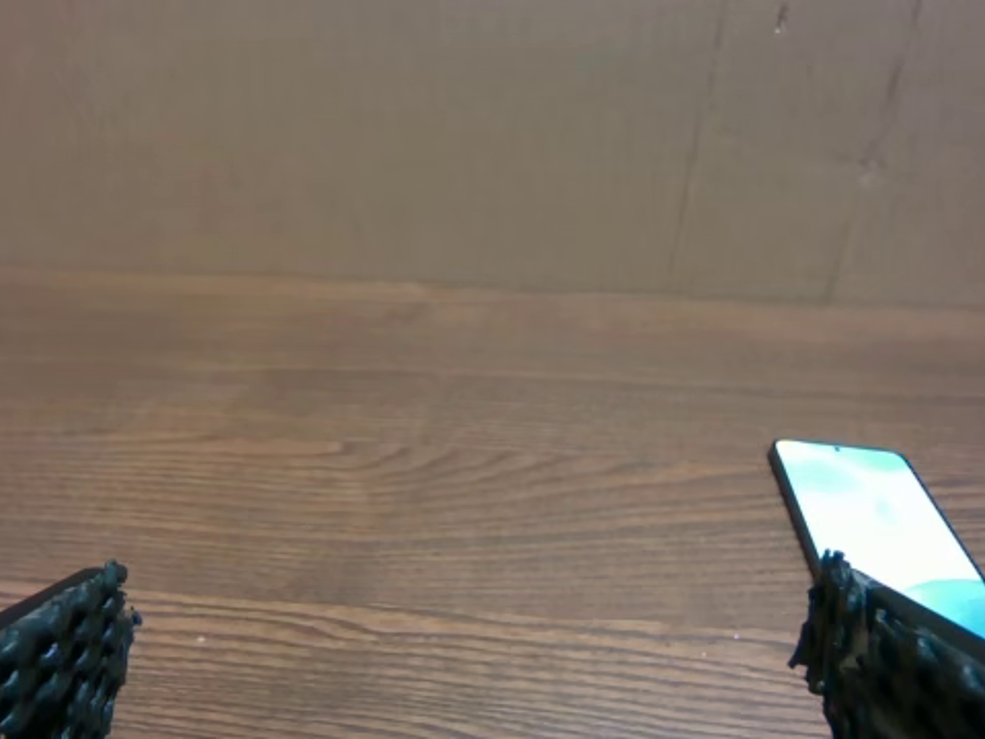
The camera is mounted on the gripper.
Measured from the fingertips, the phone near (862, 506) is 34 centimeters away.
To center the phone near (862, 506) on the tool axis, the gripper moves 22 centimeters to the right and 15 centimeters down.
